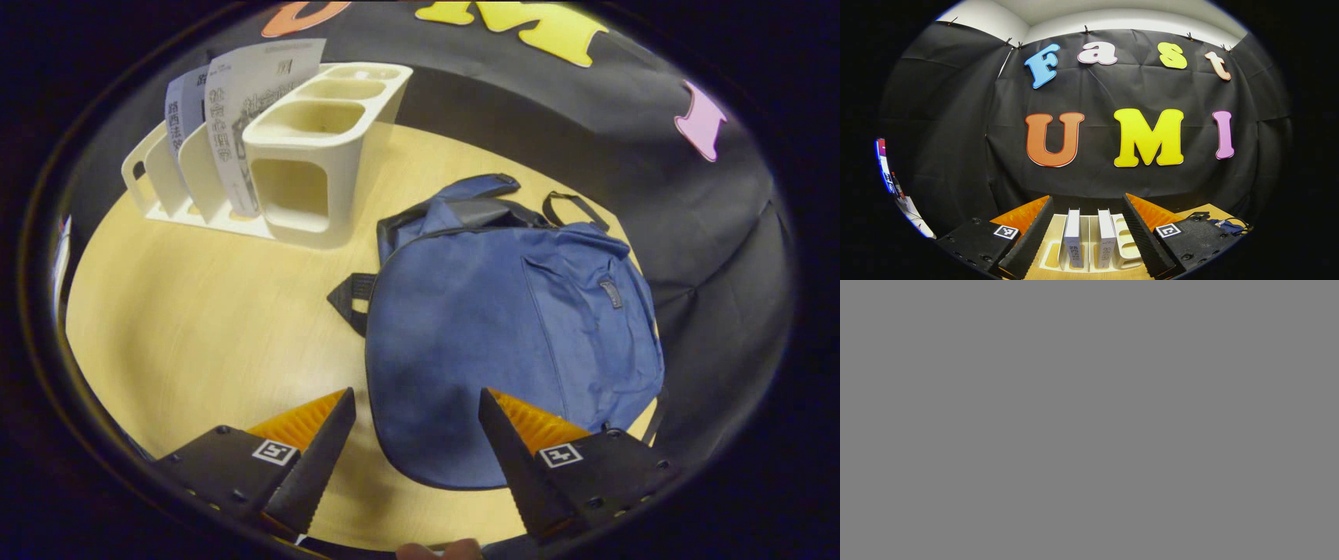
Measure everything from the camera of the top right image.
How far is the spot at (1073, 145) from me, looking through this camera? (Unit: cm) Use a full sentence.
From where the picture was taken, the spot at (1073, 145) is about 61.8 centimetres away.
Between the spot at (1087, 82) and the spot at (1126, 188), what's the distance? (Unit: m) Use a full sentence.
A string stretched from the spot at (1087, 82) to the spot at (1126, 188) would measure 0.622 metres.
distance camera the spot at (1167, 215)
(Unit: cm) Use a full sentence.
The depth of the spot at (1167, 215) is 8.5 centimetres.
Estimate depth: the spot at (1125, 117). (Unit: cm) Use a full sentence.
Measured from the camera, the spot at (1125, 117) is 59.9 centimetres away.
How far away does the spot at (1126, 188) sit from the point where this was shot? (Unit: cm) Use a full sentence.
From where the picture was taken, the spot at (1126, 188) is about 59.8 centimetres away.
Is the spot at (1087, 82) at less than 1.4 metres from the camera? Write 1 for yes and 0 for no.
1
